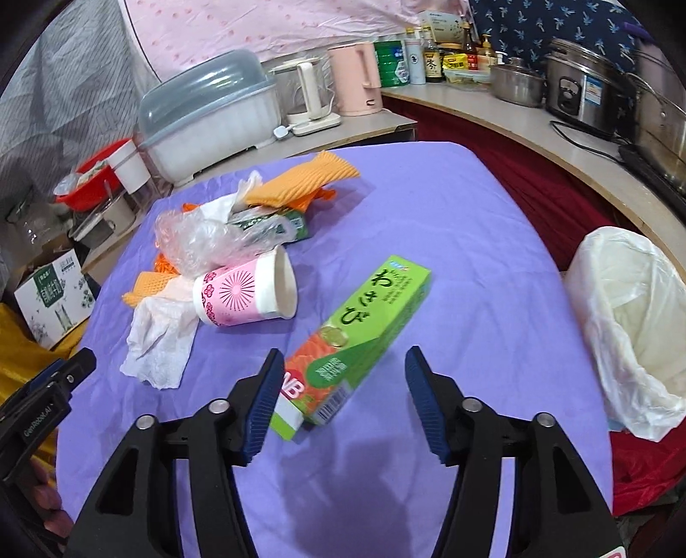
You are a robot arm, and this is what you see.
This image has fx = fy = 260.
Locate a green box with one point. If it isn't there, say None. (x=356, y=339)
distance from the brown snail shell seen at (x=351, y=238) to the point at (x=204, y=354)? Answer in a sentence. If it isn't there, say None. None
